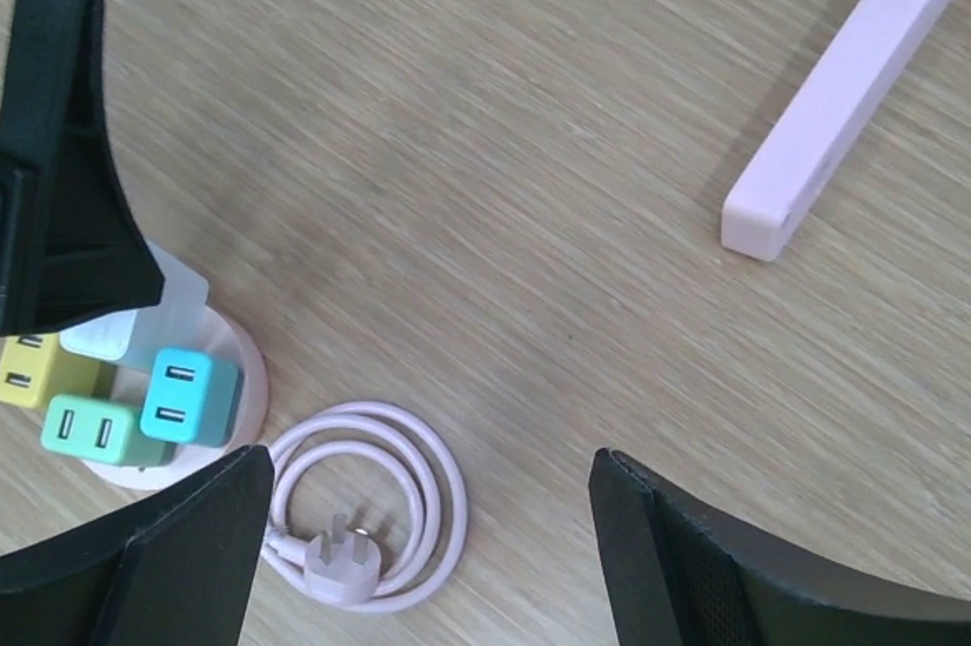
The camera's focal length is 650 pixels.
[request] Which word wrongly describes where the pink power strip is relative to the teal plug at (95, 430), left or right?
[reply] left
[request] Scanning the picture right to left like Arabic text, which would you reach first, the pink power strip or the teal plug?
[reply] the pink power strip
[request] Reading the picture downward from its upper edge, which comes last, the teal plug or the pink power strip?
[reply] the teal plug
